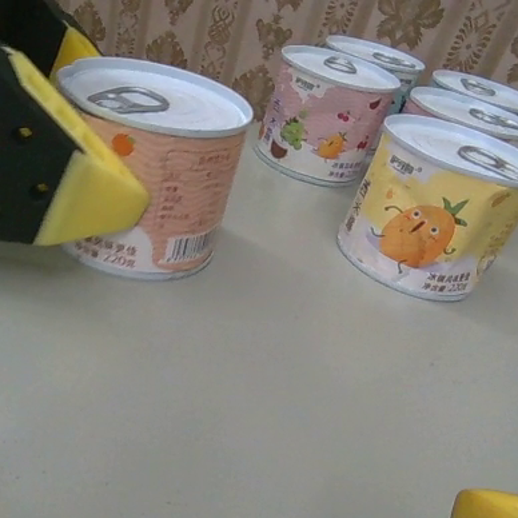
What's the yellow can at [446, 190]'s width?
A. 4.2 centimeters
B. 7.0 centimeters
B

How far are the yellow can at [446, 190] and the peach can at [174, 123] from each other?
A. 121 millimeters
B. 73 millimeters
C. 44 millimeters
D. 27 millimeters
A

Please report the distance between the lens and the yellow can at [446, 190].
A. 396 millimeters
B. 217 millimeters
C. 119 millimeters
B

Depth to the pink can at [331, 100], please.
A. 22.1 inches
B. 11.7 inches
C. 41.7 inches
B

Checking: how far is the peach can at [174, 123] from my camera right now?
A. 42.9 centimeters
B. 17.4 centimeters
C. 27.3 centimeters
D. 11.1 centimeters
B

